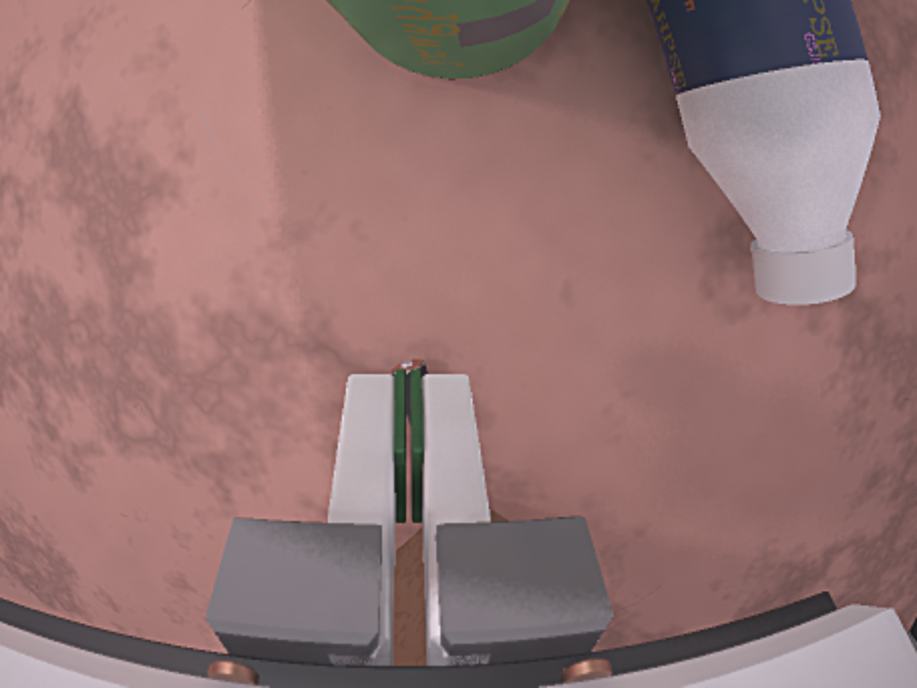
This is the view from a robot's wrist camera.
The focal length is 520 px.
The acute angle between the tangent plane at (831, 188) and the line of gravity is 62°.
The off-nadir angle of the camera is 19°.
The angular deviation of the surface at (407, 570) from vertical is 0°.
